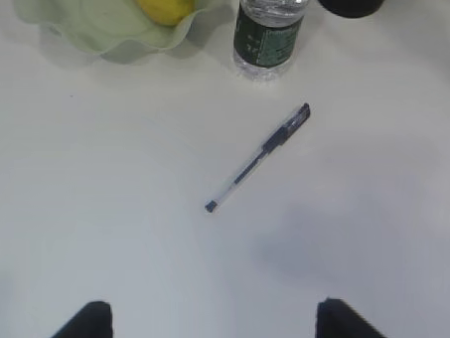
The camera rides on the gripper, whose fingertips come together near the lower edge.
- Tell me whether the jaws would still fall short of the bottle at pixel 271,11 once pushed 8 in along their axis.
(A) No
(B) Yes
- B
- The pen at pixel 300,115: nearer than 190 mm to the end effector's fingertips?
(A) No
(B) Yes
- A
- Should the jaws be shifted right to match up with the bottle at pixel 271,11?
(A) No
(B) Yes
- B
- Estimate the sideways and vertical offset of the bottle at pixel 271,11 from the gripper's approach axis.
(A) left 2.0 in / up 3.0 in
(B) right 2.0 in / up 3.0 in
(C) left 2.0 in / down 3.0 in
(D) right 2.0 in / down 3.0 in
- B
